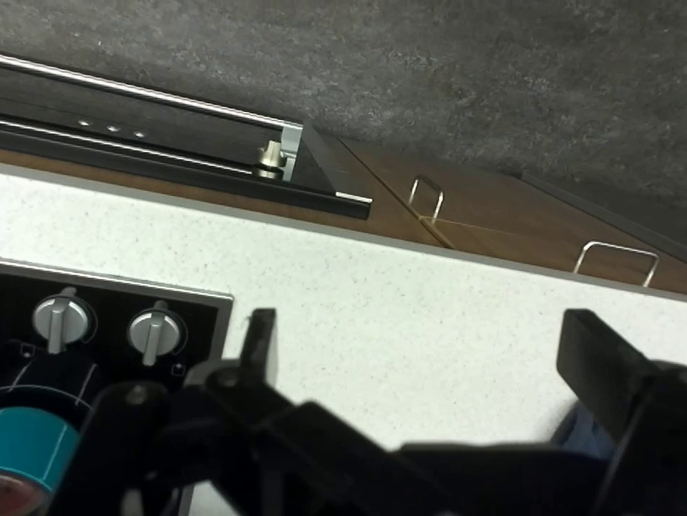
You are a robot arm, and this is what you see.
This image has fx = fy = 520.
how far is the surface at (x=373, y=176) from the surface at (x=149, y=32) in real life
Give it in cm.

62 cm.

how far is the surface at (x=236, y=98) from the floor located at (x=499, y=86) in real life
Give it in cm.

62 cm.

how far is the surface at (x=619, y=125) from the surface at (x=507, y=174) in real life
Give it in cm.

30 cm.

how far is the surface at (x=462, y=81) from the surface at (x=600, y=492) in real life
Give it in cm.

127 cm.

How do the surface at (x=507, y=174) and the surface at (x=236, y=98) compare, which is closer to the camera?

The surface at (x=236, y=98).

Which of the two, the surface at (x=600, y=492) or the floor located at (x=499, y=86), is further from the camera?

The floor located at (x=499, y=86).

